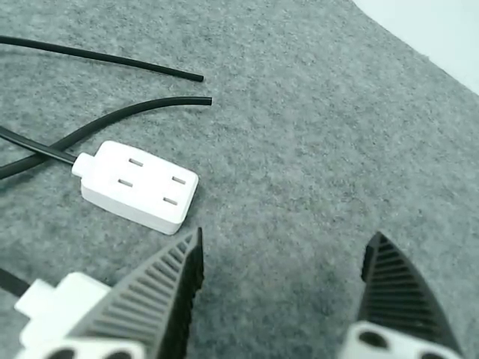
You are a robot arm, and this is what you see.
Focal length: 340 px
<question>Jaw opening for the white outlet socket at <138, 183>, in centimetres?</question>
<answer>3.3 cm</answer>
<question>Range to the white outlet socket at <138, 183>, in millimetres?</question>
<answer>157 mm</answer>
